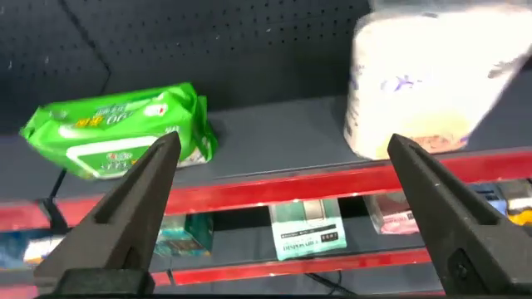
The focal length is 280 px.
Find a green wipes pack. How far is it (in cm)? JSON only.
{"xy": [120, 132], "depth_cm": 30.2}
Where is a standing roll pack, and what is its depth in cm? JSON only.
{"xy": [424, 83], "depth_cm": 25.9}
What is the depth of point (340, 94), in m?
0.435
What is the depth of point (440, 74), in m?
0.252
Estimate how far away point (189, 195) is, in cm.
36.3
